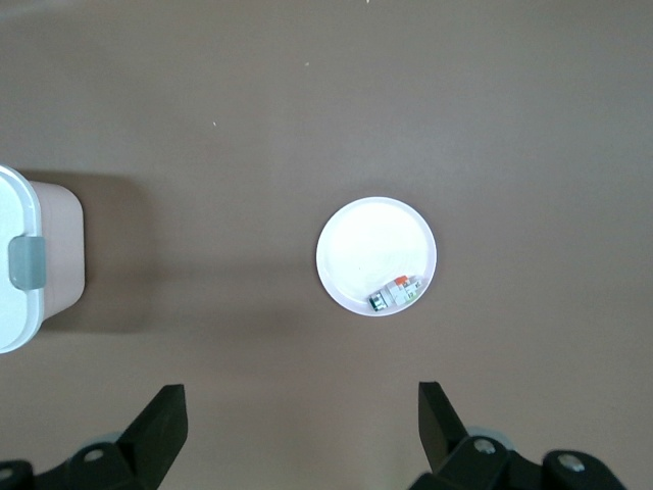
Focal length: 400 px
Distance (the spot at column 419, row 231, the spot at column 543, row 249) (centimeters) = 19.9
camera depth of the spot at column 598, row 180 (centimeters) = 60.6
nearest to cam (the spot at column 20, row 462|the spot at column 543, row 249) = spot at column 20, row 462
camera-to-spot at column 494, row 71 distance (centimeters) = 59.0
